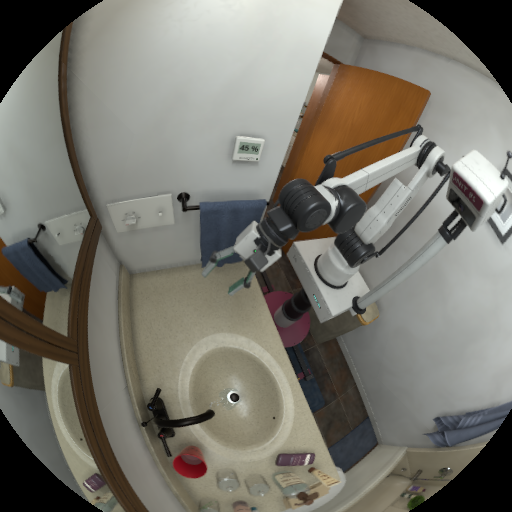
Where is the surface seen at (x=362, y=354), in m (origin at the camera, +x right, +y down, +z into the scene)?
(0.966, 0.893, 1.257)

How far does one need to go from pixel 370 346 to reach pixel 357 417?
82.7 cm

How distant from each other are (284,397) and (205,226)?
66.9 centimetres

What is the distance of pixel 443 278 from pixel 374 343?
0.79 metres

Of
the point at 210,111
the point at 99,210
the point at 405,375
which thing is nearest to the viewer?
the point at 210,111

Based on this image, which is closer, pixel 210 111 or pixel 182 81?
pixel 182 81

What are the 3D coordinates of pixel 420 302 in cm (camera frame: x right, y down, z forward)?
(106.7, 30.2, 79.0)

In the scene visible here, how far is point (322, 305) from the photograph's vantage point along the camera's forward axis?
0.68m

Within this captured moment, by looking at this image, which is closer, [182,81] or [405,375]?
[182,81]

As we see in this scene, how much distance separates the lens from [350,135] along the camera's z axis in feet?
3.13

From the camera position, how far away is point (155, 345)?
52.6 centimetres

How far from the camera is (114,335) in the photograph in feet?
1.32

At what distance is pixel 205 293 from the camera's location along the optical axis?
705mm

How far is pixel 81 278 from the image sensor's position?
0.857ft

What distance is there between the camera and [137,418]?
0.961 ft

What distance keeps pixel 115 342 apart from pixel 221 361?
40.5 cm

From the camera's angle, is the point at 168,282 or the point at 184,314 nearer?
the point at 184,314

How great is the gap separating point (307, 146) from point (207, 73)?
55.48 inches

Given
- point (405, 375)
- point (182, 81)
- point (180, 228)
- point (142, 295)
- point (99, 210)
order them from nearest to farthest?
point (182, 81)
point (99, 210)
point (180, 228)
point (142, 295)
point (405, 375)

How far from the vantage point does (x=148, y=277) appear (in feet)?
2.22

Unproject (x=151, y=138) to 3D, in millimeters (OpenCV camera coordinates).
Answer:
(-246, -277, 309)

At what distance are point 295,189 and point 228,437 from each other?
31.59 inches

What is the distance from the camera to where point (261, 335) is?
65.2cm
